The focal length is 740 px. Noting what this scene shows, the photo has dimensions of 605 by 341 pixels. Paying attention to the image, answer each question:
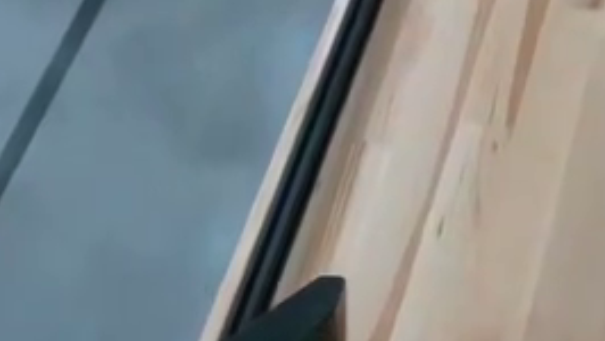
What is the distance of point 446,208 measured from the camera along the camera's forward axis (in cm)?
51.3

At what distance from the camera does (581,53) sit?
20.64 inches

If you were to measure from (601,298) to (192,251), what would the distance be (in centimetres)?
139.3

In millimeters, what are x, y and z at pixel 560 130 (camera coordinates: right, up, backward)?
(184, 29, -504)

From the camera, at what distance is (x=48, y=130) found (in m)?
2.114

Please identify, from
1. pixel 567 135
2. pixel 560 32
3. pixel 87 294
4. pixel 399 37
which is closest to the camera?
pixel 567 135

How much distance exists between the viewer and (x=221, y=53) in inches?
78.64

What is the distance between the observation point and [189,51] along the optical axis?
2.045 metres

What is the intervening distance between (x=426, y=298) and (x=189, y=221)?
1.354 meters

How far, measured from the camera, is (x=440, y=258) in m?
0.499

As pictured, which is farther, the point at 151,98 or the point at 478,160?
the point at 151,98

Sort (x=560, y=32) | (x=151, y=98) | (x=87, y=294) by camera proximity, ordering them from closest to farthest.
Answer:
1. (x=560, y=32)
2. (x=87, y=294)
3. (x=151, y=98)

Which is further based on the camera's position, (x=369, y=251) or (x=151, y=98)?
(x=151, y=98)

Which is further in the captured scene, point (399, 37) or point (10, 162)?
point (10, 162)

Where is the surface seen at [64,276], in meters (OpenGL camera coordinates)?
(-0.555, -0.255, -1.873)

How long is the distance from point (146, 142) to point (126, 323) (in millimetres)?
471

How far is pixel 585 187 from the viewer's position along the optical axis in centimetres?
47.8

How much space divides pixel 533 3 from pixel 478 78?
7.8 cm

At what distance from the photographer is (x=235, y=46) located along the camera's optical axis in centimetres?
198.6

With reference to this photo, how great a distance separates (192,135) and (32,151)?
0.476 meters

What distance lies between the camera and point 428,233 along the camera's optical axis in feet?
1.674

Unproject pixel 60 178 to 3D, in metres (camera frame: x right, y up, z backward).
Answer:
(-0.608, -0.022, -2.021)

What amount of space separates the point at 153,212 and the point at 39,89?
0.596m
